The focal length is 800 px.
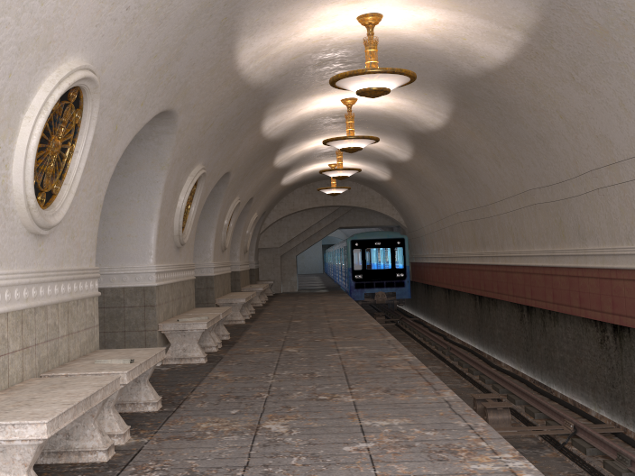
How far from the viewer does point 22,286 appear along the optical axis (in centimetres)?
520

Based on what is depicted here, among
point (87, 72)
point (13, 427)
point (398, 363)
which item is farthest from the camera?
point (398, 363)

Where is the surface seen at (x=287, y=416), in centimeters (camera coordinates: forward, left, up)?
(633, 24, -140)

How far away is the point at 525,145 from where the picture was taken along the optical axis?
11744 millimetres

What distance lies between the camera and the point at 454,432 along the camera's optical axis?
5.61 m

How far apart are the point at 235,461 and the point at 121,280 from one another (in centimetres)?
522

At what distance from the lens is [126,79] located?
21.2ft

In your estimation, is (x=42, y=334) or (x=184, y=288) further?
(x=184, y=288)

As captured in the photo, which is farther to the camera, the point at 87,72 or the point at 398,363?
the point at 398,363

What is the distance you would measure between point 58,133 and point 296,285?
25.5 metres

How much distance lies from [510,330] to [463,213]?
3613 mm

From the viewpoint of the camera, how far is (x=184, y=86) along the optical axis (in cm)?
812

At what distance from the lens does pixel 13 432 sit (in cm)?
382

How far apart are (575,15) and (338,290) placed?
75.3 ft

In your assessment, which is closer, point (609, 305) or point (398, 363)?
point (398, 363)

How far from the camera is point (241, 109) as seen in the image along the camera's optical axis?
11247 millimetres

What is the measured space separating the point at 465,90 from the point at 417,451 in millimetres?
7577

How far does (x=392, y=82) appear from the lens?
9002 mm

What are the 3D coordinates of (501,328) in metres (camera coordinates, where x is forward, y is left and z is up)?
(16.31, -3.67, -1.81)

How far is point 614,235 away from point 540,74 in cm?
214

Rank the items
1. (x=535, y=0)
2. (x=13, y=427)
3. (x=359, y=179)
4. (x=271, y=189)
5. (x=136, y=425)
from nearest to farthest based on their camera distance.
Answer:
(x=13, y=427), (x=136, y=425), (x=535, y=0), (x=271, y=189), (x=359, y=179)

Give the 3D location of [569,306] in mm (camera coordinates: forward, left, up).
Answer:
(11638, -3596, -966)

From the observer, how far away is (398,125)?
632 inches
